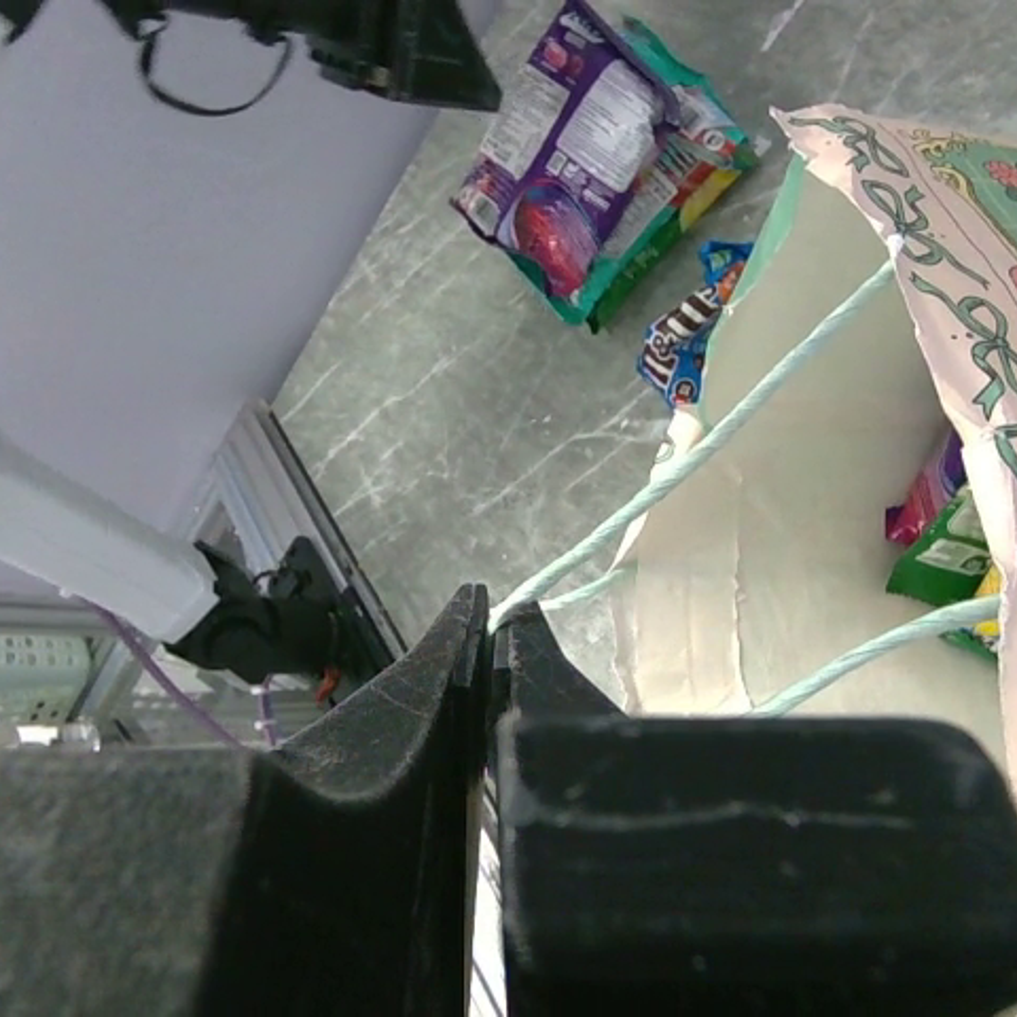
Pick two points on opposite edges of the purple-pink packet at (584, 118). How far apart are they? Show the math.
Actual size ≈ 13.3 cm
Edge pixels: (508, 250), (627, 45)
Size in pixels = √((627 - 508)² + (250 - 45)²) = 237 px
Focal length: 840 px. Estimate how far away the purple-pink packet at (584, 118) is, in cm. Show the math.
Distance from the camera = focal length × actual size / size in pixels = 840 × 13.3 / 237 = 47.1 cm
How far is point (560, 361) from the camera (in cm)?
59.1
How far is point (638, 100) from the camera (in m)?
0.459
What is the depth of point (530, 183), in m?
0.503
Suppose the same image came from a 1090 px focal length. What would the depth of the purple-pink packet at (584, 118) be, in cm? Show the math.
Distance from the camera = focal length × actual size / size in pixels = 1090 × 13.3 / 237 = 61.2 cm
